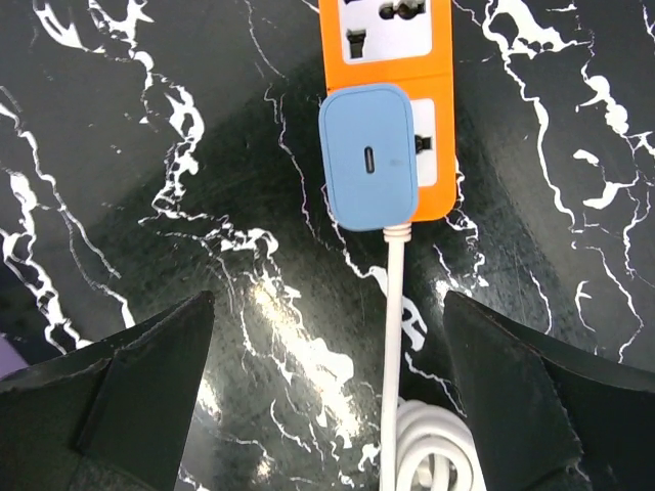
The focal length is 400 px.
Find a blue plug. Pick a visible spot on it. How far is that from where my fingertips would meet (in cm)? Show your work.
Where the fingertips would meet: at (326, 302), depth ≈ 14.9 cm
Blue plug: at (364, 122), depth ≈ 11.1 cm
Ahead = object depth - fingertip depth = 11.1 - 14.9 = -3.8 cm
Right of the fingertips ≈ 1.1 cm
Down from the fingertips ≈ -5.5 cm
Distance = √(ahead² + right² + down²) = √((-3.8)² + 1.1² + (-5.5)²) = 6.8 cm
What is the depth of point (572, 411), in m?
0.07
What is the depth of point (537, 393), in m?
0.08
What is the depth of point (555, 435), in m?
0.07
